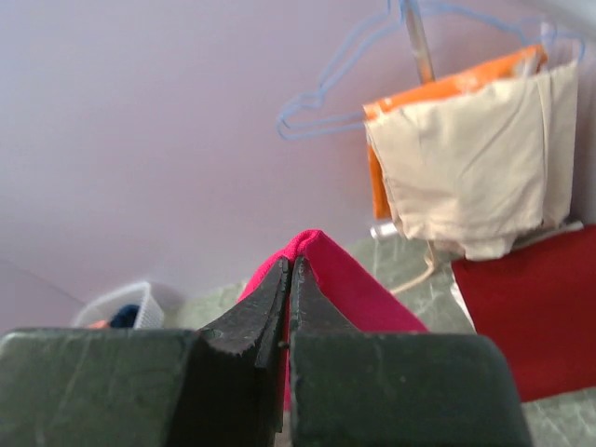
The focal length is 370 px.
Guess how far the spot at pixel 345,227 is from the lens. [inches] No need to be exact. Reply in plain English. The camera is separated from the spot at pixel 345,227 by 33 in.
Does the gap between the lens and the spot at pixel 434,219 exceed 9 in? Yes
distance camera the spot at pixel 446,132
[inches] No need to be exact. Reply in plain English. Seen from the camera, the spot at pixel 446,132 lies at a depth of 19 in.
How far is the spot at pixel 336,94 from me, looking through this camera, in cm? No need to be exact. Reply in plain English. The depth of the spot at pixel 336,94 is 61 cm.
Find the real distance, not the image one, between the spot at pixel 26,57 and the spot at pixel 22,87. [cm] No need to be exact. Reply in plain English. The spot at pixel 22,87 lies at a distance from the spot at pixel 26,57 of about 6 cm.
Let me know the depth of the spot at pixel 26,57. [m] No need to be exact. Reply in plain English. The z-distance from the camera to the spot at pixel 26,57 is 0.56 m.
